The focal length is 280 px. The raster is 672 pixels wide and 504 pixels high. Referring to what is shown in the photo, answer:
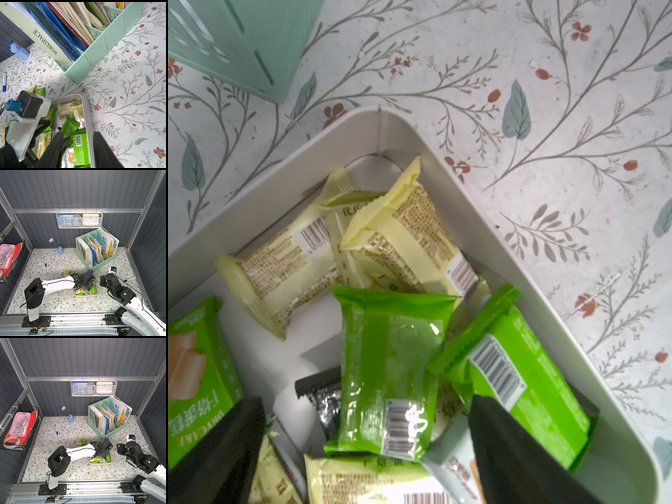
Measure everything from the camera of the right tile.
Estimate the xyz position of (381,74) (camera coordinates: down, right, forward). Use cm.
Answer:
(-9.9, -2.4, 16.7)

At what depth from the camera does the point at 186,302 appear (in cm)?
14.0

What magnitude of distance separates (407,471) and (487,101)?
19.2 centimetres

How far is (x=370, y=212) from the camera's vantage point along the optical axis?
120 mm

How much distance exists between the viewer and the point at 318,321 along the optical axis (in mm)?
152

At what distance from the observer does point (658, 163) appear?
0.641 feet

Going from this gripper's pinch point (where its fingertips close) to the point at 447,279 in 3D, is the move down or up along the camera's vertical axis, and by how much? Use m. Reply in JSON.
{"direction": "up", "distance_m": 0.038}

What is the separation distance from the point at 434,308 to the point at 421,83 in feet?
0.408

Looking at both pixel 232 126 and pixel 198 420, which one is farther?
pixel 232 126

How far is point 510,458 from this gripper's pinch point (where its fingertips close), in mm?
44

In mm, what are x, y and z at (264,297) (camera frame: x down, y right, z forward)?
(22, -80, 132)

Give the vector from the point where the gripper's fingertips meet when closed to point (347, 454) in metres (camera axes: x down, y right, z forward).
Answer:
(0.043, -0.017, 0.041)

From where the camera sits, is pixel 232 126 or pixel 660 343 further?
pixel 660 343

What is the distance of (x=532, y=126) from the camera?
182 millimetres

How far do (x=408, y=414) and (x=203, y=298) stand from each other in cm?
12.7

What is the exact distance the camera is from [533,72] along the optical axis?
0.184m

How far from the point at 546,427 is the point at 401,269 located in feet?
0.309

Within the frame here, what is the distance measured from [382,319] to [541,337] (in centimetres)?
7.8

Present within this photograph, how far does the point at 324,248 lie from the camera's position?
5.46 inches

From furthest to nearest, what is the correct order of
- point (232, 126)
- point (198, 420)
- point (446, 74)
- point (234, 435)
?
1. point (446, 74)
2. point (232, 126)
3. point (198, 420)
4. point (234, 435)

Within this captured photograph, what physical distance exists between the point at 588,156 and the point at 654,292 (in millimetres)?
82

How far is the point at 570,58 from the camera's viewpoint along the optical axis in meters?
0.188

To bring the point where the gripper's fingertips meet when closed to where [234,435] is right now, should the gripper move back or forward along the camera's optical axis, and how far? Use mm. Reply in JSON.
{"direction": "back", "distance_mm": 25}

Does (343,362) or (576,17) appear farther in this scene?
(576,17)

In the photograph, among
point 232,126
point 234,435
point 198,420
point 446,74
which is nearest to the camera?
point 234,435

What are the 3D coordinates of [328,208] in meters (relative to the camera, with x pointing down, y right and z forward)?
(-0.019, -0.044, 0.128)

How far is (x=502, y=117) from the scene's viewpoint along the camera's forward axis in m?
0.179
